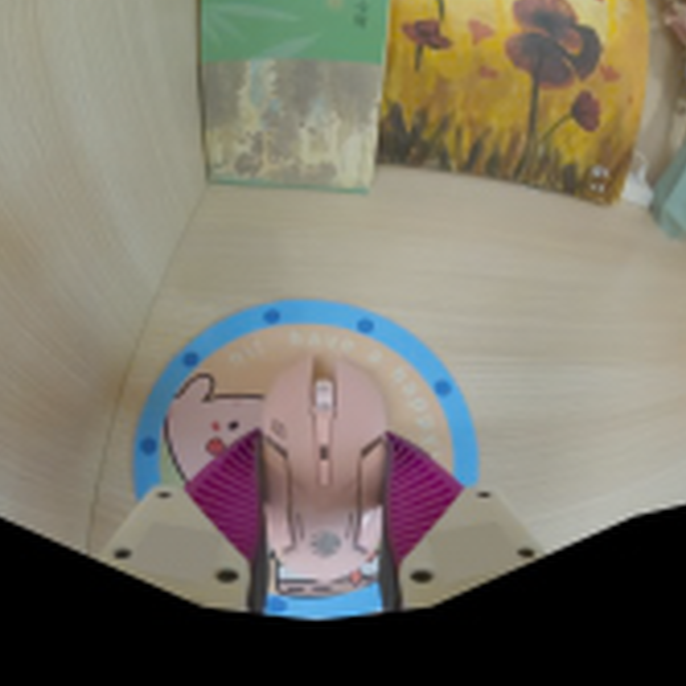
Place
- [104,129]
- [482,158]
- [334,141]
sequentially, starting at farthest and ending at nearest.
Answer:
[482,158], [334,141], [104,129]

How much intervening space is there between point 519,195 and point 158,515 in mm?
418

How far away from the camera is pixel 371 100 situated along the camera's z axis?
25.9 centimetres

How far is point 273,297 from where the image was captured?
0.264 meters

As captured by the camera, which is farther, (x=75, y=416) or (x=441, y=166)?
(x=441, y=166)

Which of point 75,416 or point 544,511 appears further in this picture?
point 544,511

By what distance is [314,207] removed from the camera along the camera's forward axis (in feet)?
1.039

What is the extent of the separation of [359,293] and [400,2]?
278 mm

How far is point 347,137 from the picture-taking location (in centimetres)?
28.6

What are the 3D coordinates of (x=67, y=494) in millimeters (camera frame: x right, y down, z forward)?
(-160, 100, 152)

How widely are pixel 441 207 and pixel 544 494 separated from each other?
270 mm

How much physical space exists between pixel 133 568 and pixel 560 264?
0.373 meters

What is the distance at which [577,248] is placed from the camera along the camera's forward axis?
309mm

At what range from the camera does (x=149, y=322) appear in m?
0.249

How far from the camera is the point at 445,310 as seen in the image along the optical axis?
265 mm

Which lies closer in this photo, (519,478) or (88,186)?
(88,186)

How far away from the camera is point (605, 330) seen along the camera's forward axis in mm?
261

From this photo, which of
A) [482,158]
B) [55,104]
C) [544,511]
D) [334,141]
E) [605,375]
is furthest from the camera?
[482,158]

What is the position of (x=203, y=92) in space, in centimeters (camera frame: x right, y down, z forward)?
(-12.7, -22.7, 25.2)

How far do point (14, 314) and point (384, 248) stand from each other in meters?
0.270

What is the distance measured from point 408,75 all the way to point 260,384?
0.306 metres

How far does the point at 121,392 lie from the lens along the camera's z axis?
0.718 feet

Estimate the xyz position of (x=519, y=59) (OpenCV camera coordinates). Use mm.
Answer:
(185, -268, 235)
